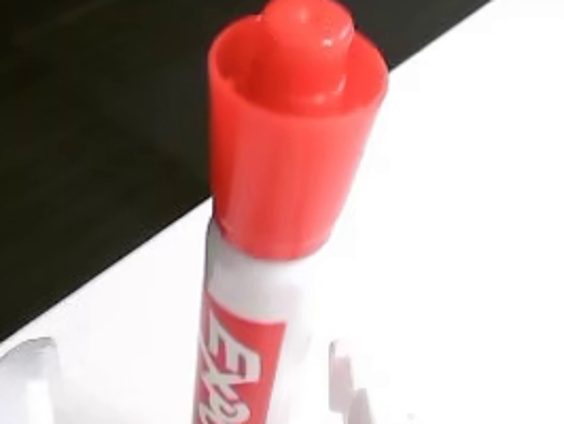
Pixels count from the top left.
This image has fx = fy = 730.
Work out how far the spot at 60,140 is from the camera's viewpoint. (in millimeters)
The depth is 1064 millimeters.
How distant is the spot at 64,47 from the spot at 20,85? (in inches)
Around 4.5 inches, point to point.
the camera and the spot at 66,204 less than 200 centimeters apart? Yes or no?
yes
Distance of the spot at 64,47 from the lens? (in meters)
The camera is 1.209 meters from the spot at 64,47.
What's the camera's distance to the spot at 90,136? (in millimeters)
Somewhere near 1077 millimeters.
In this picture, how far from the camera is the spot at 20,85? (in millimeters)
1134 millimeters from the camera.
